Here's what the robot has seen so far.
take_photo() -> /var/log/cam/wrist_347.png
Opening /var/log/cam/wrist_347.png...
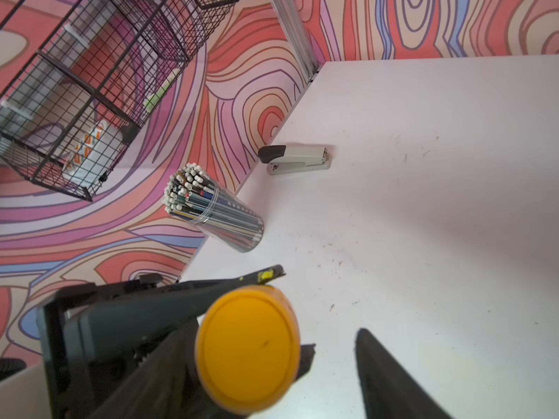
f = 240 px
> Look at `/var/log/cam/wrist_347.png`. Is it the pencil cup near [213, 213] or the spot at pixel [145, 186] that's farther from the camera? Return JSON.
{"result": "spot at pixel [145, 186]"}
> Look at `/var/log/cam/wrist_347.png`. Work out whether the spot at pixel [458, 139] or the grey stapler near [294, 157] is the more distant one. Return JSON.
{"result": "grey stapler near [294, 157]"}
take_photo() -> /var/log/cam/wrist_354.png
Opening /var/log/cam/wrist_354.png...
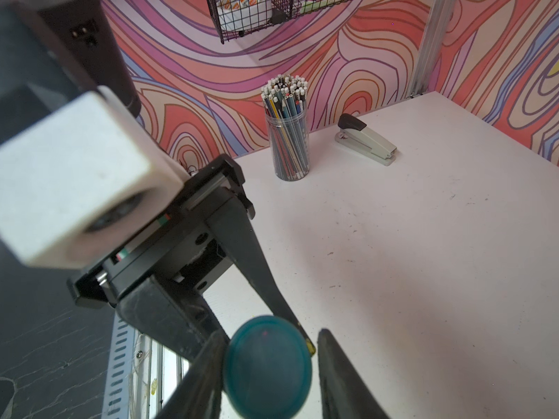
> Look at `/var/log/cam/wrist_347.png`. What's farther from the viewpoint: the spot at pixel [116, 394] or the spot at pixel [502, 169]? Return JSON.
{"result": "spot at pixel [502, 169]"}
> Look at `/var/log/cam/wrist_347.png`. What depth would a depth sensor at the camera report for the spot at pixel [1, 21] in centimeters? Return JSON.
{"result_cm": 30.0}
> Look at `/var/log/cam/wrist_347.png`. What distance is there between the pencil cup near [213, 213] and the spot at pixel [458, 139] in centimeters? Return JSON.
{"result_cm": 39.7}
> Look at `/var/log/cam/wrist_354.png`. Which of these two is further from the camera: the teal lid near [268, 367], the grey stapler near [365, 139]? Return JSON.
{"result": "grey stapler"}
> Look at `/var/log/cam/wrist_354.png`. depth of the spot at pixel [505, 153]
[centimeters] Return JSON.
{"result_cm": 49.8}
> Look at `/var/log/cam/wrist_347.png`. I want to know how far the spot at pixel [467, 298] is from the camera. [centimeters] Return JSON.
{"result_cm": 28.4}
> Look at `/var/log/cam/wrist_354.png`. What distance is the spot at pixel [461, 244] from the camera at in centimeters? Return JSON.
{"result_cm": 39.7}
